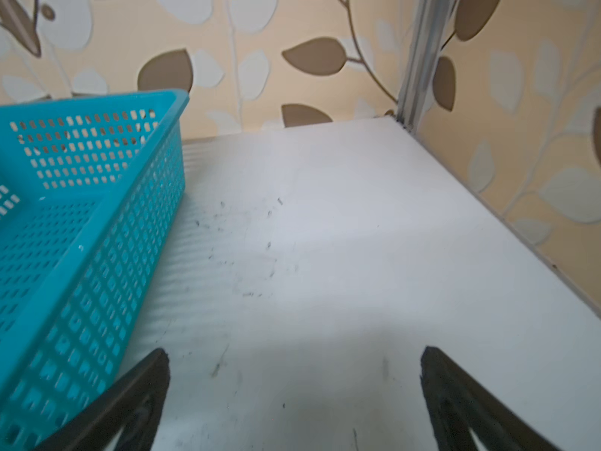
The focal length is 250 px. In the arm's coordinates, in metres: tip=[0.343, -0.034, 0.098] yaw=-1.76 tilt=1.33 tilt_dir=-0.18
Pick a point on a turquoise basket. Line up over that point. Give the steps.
Turquoise basket: at (42, 234)
Spot straight below the gripper: (298, 428)
Offset right in the picture: about -0.286 m
Offset up in the picture: about 0.169 m
Picture right, in the arm's axes = (cos(yaw), sin(yaw)) = (cos(-1.76), sin(-1.76)) = (-0.188, -0.982)
Picture up, in the arm's axes = (-sin(yaw), cos(yaw)) = (0.982, -0.188)
Move = offset right * picture right + offset up * picture up = -0.286 * (-0.188, -0.982) + 0.169 * (0.982, -0.188) = (0.220, 0.249) m
New position = tip + move = (0.343, -0.034) + (0.220, 0.249) = (0.563, 0.215) m
Distance to move = sqrt(0.220^2 + 0.249^2) = 0.332 m
Lined up already (within 0.02 m)? 0.332 >= 0.02, so no
